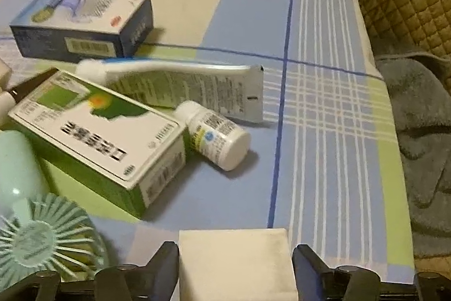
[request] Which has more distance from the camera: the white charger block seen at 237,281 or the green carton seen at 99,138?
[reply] green carton
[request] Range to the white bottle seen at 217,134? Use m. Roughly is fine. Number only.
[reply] 0.22
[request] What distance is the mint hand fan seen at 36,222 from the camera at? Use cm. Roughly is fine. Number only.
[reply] 16
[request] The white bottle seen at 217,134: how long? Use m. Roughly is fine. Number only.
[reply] 0.05
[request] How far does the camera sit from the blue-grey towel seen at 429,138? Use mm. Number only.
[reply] 597
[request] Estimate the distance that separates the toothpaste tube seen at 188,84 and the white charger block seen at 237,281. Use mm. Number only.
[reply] 148
